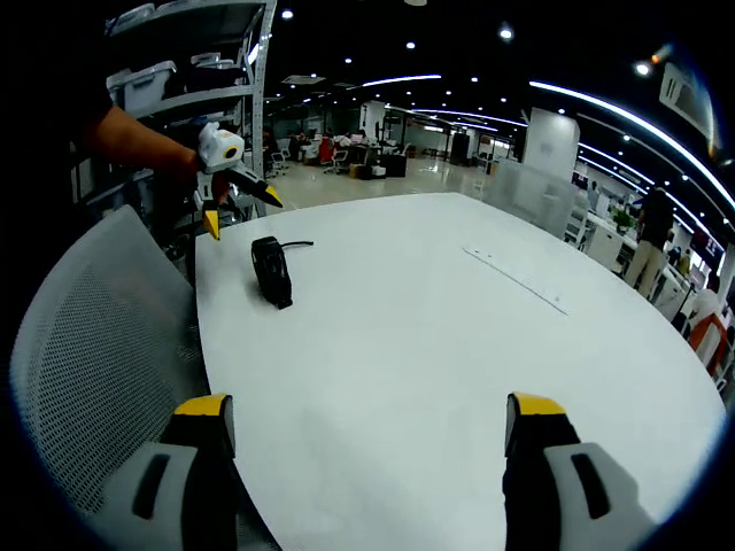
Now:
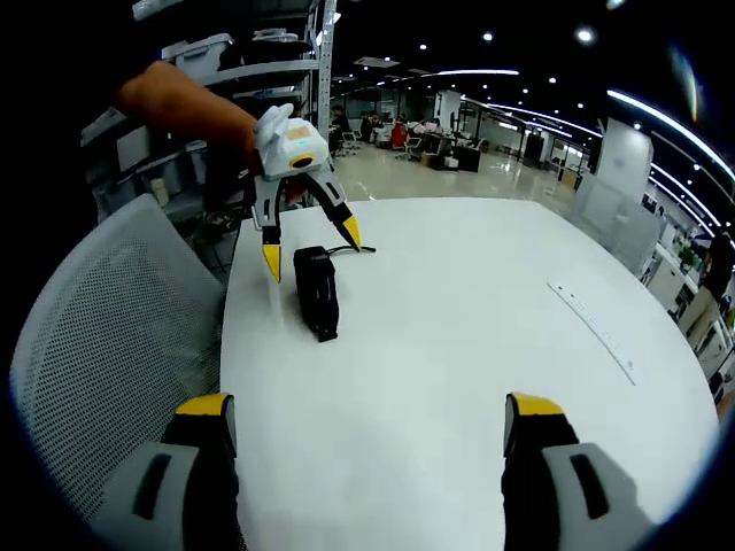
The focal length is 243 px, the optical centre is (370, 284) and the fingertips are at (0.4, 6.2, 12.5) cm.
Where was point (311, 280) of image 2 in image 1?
[268, 260]
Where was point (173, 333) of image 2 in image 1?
[156, 333]
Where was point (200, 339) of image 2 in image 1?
[179, 338]
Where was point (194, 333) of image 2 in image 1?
[173, 333]
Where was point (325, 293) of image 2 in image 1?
[279, 269]
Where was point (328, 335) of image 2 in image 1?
[285, 303]
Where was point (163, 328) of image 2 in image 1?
[146, 329]
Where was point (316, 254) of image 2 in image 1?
[268, 241]
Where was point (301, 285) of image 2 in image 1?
[260, 266]
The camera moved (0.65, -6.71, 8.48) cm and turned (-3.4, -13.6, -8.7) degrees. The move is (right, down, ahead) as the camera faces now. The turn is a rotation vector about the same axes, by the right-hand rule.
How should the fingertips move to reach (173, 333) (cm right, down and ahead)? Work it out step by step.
Match in image 1: (156, 333)
Lens distortion: too large to triangulate
Estimated depth ~ 20.7 cm
Right of the camera ~ -22.6 cm
Down from the camera ~ 5.6 cm
Offset = (right, down, depth) - fingertips = (-22.6, 5.6, 20.7) - (0.4, 6.2, 12.5) = (-23.0, -0.6, 8.2) cm
If I closed now, would that point be between the fingertips? no
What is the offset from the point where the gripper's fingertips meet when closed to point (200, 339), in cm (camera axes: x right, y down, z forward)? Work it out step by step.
Match in image 1: (179, 338)
Lens distortion: too large to triangulate
Estimated depth ~ 25.4 cm
Right of the camera ~ -22.2 cm
Down from the camera ~ 7.2 cm
Offset = (right, down, depth) - fingertips = (-22.2, 7.2, 25.4) - (0.4, 6.2, 12.5) = (-22.6, 1.0, 12.9) cm
If I closed now, would that point be between the fingertips? no
